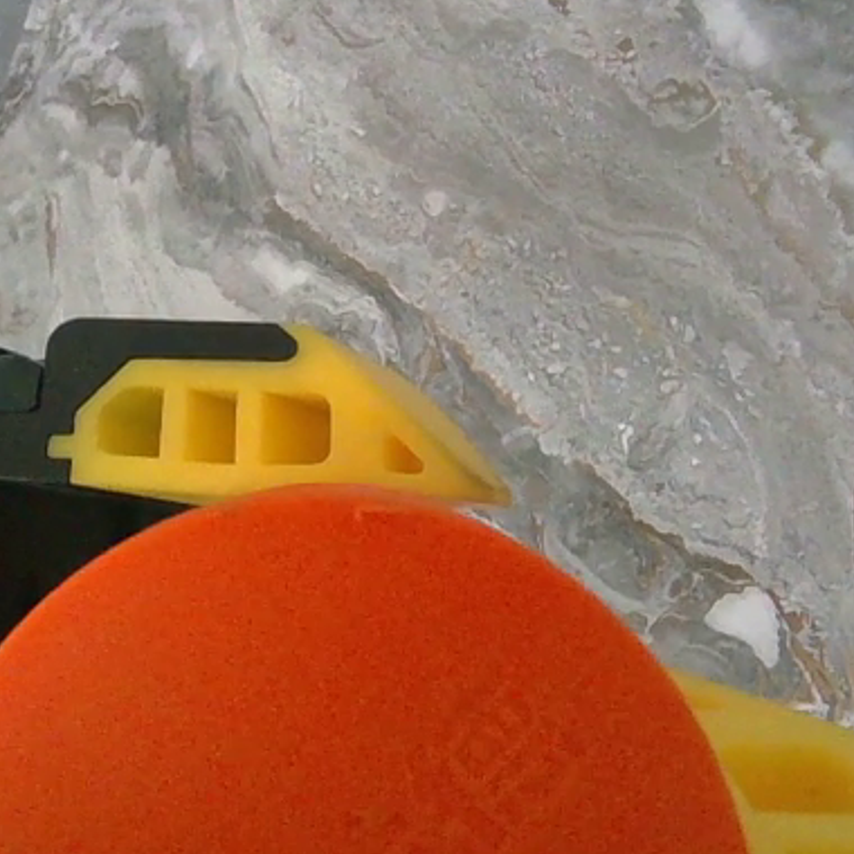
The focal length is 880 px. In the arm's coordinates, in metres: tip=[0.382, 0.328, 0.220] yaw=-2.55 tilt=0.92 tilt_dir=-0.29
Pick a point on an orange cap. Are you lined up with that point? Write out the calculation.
Orange cap: at (311, 700)
Spot straight below the gripper: (786, 614)
Offset right in the image ~ 0.025 m, after correcting for the viewing angle (in raw pixels, the point is left of the landing spot)
Offset up in the image ~ 0.006 m, after correcting for the viewing angle (in raw pixels, the point is below the landing spot)
Image right, in the arm's axes = (cos(yaw), sin(yaw)) = (cos(-2.55), sin(-2.55)) = (-0.830, -0.558)
Image up, in the arm's axes = (-sin(yaw), cos(yaw)) = (0.558, -0.830)
Move = offset right * image right + offset up * image up = 0.025 * (-0.830, -0.558) + 0.006 * (0.558, -0.830) = (-0.017, -0.019) m
New position = tip + move = (0.382, 0.328) + (-0.017, -0.019) = (0.365, 0.309) m
Distance to move = sqrt((-0.017)**2 + (-0.019)**2) = 0.025 m
Lined up (within 0.02 m)? 0.025 >= 0.02, so no
